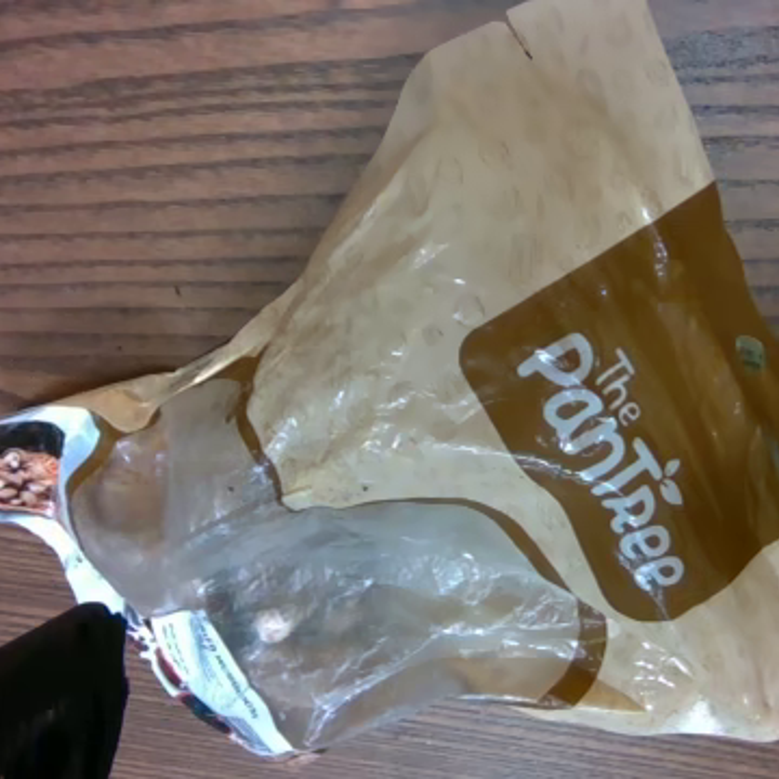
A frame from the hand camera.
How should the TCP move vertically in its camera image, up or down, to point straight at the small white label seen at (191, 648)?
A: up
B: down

B

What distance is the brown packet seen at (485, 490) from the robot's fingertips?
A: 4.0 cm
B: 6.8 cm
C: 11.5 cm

A

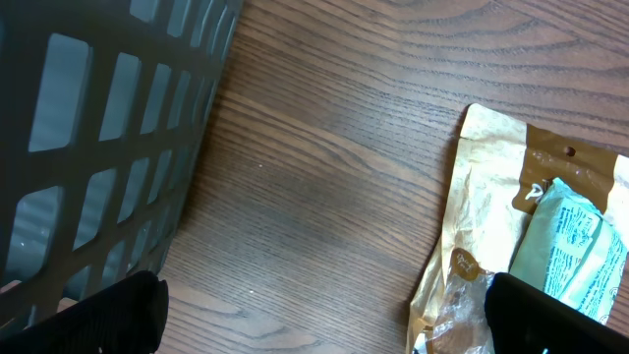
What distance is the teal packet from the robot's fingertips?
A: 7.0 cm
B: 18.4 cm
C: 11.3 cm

B

